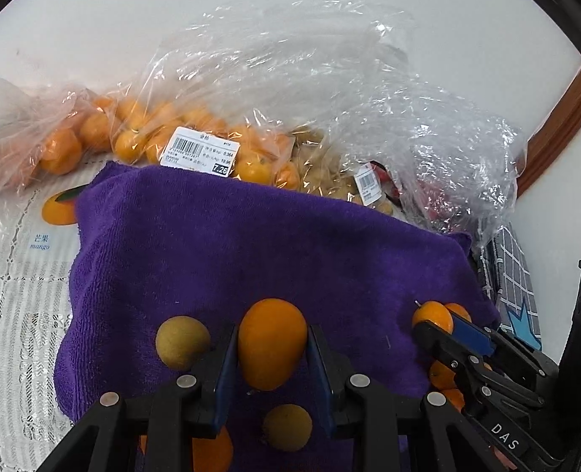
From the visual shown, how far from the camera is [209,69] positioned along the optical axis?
0.190 metres

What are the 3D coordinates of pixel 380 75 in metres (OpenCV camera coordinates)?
(0.101, -0.179, 0.234)

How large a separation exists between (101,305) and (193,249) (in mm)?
69

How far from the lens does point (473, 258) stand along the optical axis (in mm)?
310

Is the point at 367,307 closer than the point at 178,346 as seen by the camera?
No

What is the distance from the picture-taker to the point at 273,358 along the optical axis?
0.097 m

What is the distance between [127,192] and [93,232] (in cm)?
3.1

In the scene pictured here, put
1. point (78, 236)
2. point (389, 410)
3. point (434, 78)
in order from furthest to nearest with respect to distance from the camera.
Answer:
point (434, 78) → point (78, 236) → point (389, 410)

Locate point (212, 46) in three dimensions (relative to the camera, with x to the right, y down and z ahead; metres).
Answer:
(-0.065, -0.173, 0.181)

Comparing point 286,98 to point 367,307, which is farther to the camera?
point 286,98

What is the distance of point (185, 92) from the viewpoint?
0.187 m

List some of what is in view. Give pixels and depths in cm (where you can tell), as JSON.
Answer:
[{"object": "greenish-brown round fruit", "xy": [182, 342], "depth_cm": 10.2}, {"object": "purple towel", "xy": [259, 243], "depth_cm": 17.6}, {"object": "lace tablecloth", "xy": [23, 311]}, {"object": "oval orange kumquat", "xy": [272, 342], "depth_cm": 9.8}]

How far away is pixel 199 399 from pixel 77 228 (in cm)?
14.6

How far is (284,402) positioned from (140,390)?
7.8 cm

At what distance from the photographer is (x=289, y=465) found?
98 millimetres

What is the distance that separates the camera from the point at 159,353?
99 millimetres

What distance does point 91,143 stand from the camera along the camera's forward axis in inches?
6.56

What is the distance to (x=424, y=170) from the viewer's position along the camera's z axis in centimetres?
27.5
